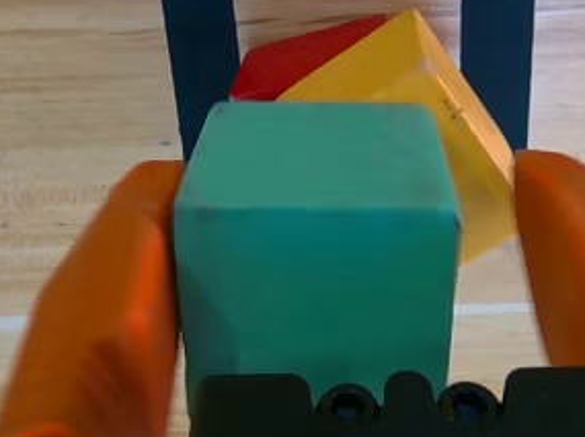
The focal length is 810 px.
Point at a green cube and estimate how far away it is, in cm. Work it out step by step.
Location: (317, 212)
Edge pixels: (177, 254), (456, 254)
Span in the image = 456 − 177 = 279 px
True span ≈ 3.9 cm
Depth = focal length × true span ÷ span in the image = 810 × 3.9 ÷ 279 = 11.3 cm
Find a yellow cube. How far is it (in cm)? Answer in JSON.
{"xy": [399, 62], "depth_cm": 15.2}
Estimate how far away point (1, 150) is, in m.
0.244
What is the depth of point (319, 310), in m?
0.116
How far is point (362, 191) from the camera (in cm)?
11.2
